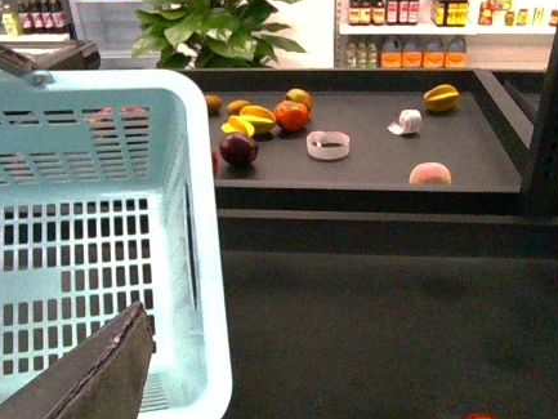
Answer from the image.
### How far is the spot at pixel (427,134) from me, looking through this camera? Measure in millimeters. Answer in JSON.
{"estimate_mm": 1263}

### What's the distance from my viewpoint to the spot at pixel (181,138)? Measure in millimeters. Answer in JSON.
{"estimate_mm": 449}

### Does the spot at pixel (157,192) or the spot at pixel (31,146) sit farther from the camera? Answer in JSON.
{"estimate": "spot at pixel (157,192)"}

### Find the depth of the spot at pixel (63,417). Measure in millimeters. Answer in JSON.
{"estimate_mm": 72}

